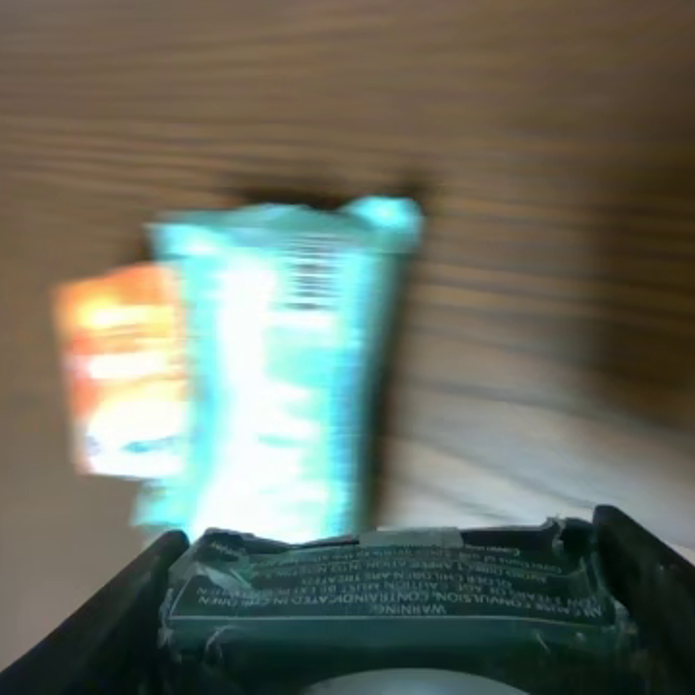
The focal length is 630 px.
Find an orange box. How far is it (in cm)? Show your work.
Location: (118, 309)
Endpoints: (114, 271), (142, 478)
Apparent size = sqrt((142 - 114)**2 + (478 - 271)**2) = 209 px
True size ~ 7.3 cm
Distance from the camera = focal length * true size / apparent size = 630 * 7.3 / 209 = 22.0 cm
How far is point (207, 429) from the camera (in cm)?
18.9
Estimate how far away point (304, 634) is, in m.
0.068
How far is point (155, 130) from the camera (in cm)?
23.5
